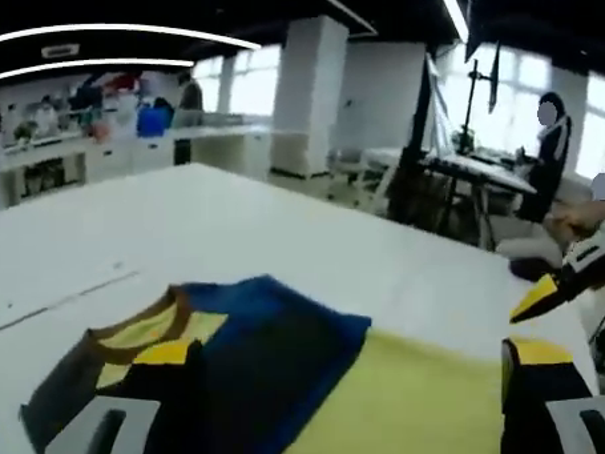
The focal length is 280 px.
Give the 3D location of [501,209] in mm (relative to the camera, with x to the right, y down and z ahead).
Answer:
(1360, -120, 1593)

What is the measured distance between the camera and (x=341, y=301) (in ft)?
1.047

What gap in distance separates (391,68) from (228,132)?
297.6cm

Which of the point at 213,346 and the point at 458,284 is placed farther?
the point at 458,284

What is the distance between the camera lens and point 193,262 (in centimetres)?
37.3

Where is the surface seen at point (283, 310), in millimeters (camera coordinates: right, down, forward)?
(-21, 87, 288)

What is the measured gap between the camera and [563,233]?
1.053 metres

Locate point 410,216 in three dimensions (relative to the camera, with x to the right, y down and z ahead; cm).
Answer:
(30.0, -3.0, 74.9)

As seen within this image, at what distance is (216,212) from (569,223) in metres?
1.712

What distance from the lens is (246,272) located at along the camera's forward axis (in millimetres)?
363

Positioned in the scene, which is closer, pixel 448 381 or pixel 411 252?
pixel 448 381

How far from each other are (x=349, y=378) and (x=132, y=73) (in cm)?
648.7

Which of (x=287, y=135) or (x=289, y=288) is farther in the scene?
(x=287, y=135)

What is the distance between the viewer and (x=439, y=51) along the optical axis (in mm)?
3438

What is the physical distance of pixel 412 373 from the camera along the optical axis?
213mm

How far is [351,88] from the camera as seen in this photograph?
172.86 inches

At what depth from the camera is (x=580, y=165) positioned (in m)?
2.528

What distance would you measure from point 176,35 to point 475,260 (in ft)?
20.371

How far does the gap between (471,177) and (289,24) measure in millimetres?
4506

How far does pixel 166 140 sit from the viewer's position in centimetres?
207.4

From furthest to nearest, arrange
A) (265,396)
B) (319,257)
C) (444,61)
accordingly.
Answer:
1. (444,61)
2. (319,257)
3. (265,396)

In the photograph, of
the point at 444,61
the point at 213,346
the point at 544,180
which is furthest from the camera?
the point at 444,61

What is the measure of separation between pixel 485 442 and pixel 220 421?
0.199m
